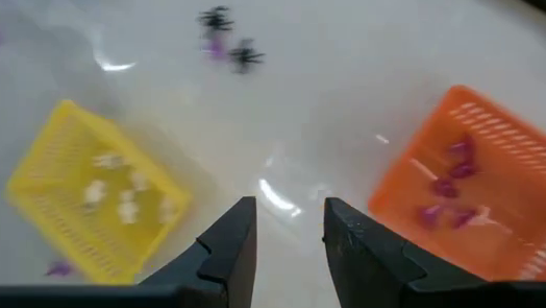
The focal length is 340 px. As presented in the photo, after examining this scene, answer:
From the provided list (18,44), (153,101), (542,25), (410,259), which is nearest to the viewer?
(410,259)

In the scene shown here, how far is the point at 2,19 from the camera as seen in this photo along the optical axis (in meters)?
0.374

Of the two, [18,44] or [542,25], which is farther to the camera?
[18,44]

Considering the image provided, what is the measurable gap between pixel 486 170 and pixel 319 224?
0.147m

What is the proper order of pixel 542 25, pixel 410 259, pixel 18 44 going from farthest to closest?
pixel 18 44
pixel 542 25
pixel 410 259

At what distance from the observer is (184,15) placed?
33.2 centimetres

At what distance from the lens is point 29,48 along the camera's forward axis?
36.8cm

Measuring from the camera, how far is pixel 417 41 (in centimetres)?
29.3

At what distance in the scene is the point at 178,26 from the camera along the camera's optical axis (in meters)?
0.334

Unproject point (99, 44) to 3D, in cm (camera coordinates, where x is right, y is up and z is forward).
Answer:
(-18.2, 11.5, 35.1)

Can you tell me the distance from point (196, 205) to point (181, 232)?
3.2 cm

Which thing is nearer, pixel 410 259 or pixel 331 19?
pixel 410 259

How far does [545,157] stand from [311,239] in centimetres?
19.1

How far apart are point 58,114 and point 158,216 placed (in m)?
0.132

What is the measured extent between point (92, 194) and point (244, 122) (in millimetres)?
176

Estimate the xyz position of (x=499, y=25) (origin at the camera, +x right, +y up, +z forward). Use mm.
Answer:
(186, 105, 281)

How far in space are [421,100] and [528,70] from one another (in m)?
0.085

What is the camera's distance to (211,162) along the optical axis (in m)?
0.332

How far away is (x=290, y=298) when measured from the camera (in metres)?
0.321

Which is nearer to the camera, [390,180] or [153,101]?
[390,180]

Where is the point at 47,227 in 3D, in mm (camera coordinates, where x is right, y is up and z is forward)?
(-210, -68, 307)

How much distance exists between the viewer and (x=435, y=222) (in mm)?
290

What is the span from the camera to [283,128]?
0.317 meters
